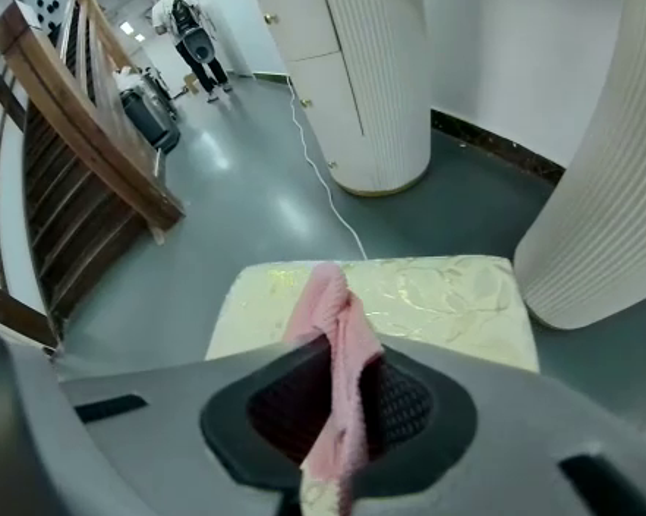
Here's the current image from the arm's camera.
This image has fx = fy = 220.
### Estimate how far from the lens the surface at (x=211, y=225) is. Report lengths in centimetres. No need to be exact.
approximately 96 centimetres

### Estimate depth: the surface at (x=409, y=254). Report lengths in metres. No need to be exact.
approximately 0.60 metres

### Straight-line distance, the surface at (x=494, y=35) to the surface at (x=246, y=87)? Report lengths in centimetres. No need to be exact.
approximately 262 centimetres

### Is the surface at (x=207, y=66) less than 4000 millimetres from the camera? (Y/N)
Y

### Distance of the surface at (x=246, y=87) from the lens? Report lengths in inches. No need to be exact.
approximately 81 inches

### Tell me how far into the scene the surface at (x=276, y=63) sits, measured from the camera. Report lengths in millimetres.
approximately 1519 millimetres

